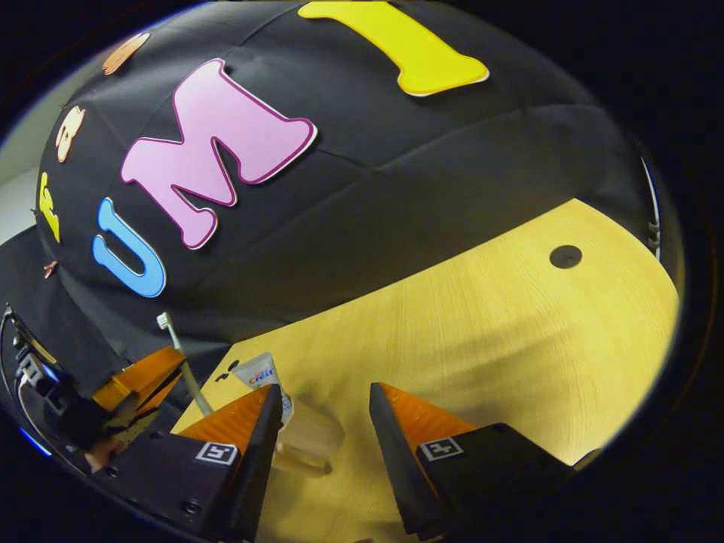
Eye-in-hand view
### Nearer to camera: the desktop at x=485, y=338, or the spot at pixel x=283, y=238?
The desktop at x=485, y=338.

### Nearer to camera: the spot at pixel x=279, y=311, or the cup at x=305, y=439?
The cup at x=305, y=439.

### Nearer to camera: the spot at pixel x=272, y=402, or the toothpaste at x=260, y=372?
The spot at pixel x=272, y=402.

### Nearer to camera: the spot at pixel x=185, y=438, or the spot at pixel x=361, y=407?
The spot at pixel x=185, y=438.

### Can you tell how far the spot at pixel x=247, y=324 is from the camera?
0.648 meters.

